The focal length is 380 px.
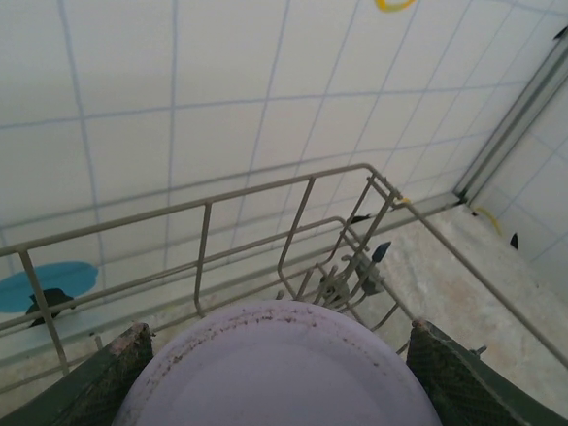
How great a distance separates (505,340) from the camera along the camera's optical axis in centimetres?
44.0

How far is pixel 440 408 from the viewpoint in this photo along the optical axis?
0.080 meters

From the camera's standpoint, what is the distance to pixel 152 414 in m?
0.068

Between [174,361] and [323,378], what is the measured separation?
1.13 inches

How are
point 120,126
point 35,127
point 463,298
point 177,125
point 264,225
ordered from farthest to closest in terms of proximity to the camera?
point 463,298
point 264,225
point 177,125
point 120,126
point 35,127

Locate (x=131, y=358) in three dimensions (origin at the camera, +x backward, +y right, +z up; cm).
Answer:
(-8.1, -3.3, -3.2)

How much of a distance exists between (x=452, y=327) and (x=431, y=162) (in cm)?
23.7

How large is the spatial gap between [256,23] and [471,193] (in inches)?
20.53

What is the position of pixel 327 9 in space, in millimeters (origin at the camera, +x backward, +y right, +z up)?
(-284, 33, 152)

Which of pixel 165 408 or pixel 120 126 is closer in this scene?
pixel 165 408

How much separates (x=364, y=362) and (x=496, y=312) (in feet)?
1.543

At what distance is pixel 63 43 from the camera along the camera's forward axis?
20.8 centimetres

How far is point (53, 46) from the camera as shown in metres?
0.206

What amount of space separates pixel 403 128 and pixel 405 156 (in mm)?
59

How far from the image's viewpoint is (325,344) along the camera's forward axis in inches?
2.99

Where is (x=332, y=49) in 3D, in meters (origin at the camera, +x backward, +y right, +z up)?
(-0.313, 0.040, 0.135)

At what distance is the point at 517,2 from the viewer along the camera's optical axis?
1.301 feet

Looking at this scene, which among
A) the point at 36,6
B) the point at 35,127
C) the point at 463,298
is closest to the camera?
the point at 36,6

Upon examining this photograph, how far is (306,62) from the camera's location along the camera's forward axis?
0.308 metres

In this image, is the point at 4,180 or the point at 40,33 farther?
the point at 4,180

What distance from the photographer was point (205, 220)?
0.859ft

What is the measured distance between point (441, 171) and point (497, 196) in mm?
128
